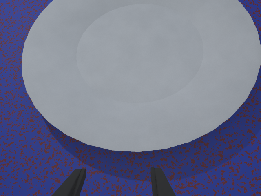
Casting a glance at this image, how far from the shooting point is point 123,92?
0.688 ft

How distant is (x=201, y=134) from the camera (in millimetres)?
170

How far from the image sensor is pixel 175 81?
21.0cm

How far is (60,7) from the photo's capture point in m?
0.255

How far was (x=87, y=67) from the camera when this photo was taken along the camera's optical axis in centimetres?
22.7

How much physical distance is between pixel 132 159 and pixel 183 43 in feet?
0.392

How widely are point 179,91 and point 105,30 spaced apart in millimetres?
103

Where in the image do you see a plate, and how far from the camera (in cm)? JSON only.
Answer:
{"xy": [140, 69], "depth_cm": 22.0}

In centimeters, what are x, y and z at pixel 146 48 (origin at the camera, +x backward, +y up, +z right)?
(-23.1, 4.7, 1.6)

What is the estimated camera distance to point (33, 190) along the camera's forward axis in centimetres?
18.1

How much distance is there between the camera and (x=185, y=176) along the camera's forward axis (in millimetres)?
174

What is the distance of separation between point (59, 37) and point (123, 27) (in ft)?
0.212

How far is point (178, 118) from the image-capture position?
184mm

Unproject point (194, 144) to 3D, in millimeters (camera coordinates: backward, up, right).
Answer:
(-185, -36, 50)

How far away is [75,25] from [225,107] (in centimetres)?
16.9
